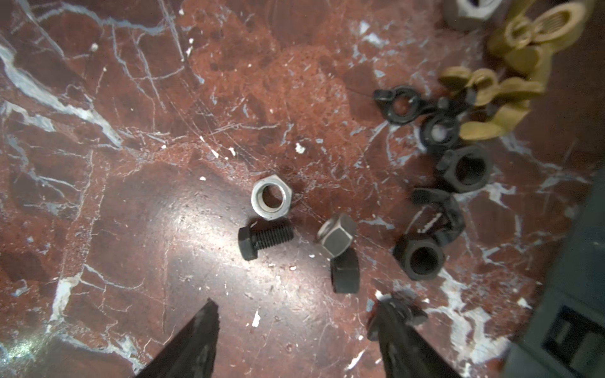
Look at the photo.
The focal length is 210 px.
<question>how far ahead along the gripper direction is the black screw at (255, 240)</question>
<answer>4.0 centimetres</answer>
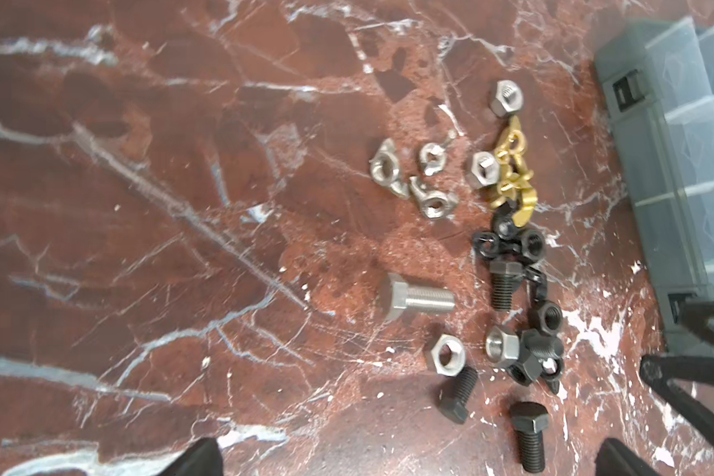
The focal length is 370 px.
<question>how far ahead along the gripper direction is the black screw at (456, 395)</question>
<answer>11.2 centimetres</answer>
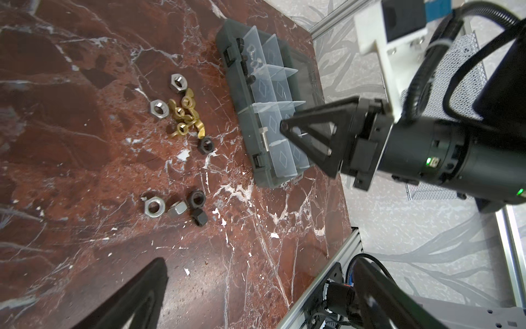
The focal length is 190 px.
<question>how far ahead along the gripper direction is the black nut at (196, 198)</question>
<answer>17.3 centimetres</answer>
